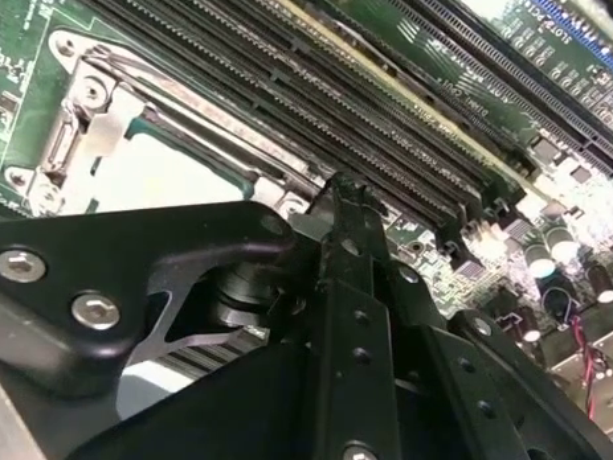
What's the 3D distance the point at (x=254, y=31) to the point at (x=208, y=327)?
Roughly 8.0 cm.
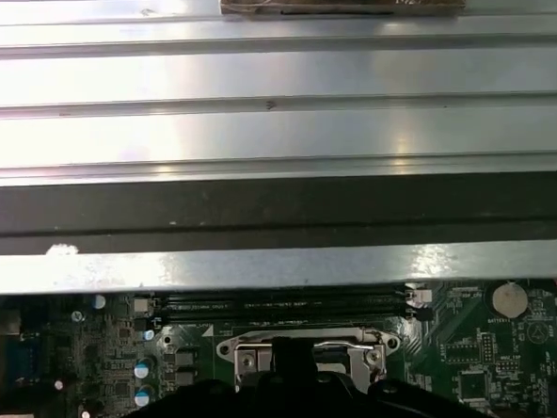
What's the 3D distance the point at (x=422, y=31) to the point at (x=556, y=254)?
Roughly 22.4 cm.
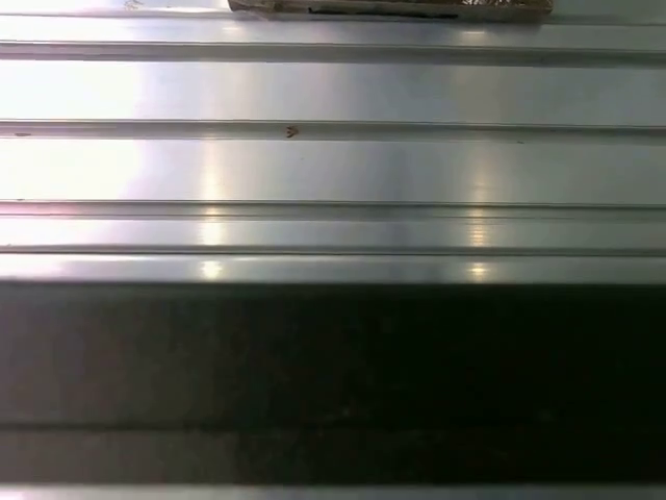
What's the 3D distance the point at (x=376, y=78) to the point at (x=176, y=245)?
Roughly 12.7 cm.
